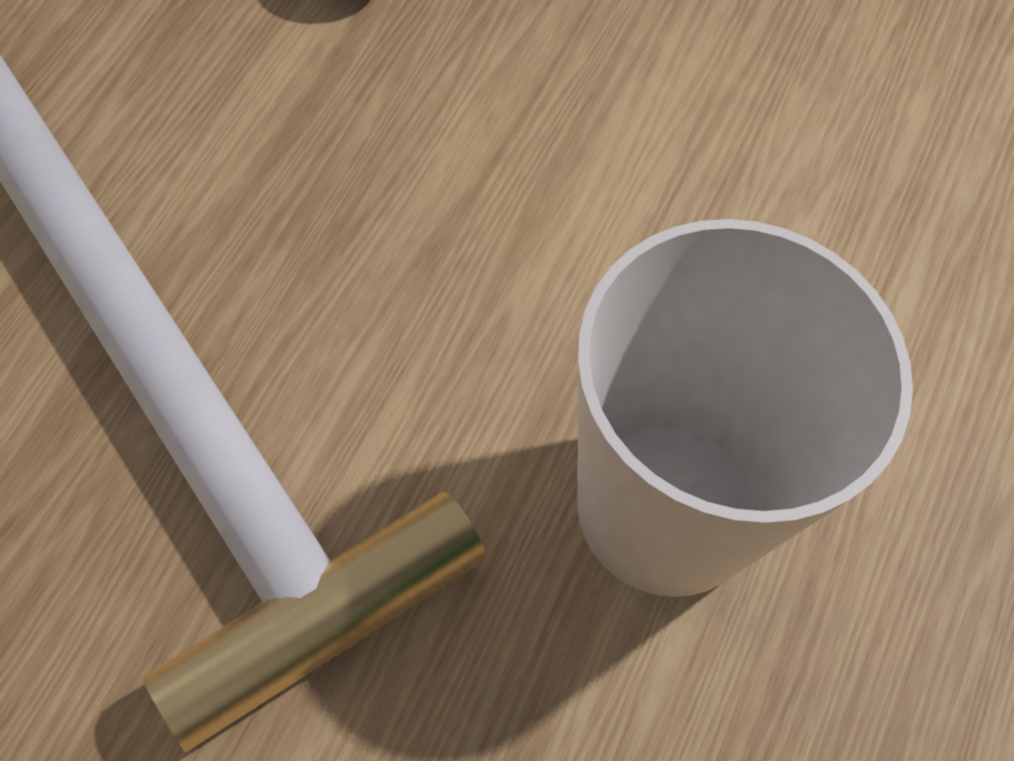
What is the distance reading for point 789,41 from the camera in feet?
1.775

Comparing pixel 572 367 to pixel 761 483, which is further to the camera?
pixel 572 367

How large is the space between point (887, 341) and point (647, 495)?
0.267 feet

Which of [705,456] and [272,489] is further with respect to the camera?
[705,456]

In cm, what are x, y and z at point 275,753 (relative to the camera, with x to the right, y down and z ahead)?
(-7.2, 11.7, 39.9)

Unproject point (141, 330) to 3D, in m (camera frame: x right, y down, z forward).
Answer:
(-0.124, -0.017, 0.432)

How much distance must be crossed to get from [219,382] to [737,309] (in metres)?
0.185

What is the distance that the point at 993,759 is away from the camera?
41.5 centimetres

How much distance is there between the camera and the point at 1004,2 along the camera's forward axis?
22.04 inches

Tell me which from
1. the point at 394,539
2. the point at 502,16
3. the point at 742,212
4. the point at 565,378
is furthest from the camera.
the point at 502,16

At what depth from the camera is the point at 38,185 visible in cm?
45.4

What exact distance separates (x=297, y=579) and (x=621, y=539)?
10.1cm

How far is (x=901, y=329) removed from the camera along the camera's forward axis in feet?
1.585

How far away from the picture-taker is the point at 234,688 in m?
0.383

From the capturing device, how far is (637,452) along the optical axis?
449 millimetres

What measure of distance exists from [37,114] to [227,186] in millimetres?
74

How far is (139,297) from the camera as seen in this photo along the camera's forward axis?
0.439 metres
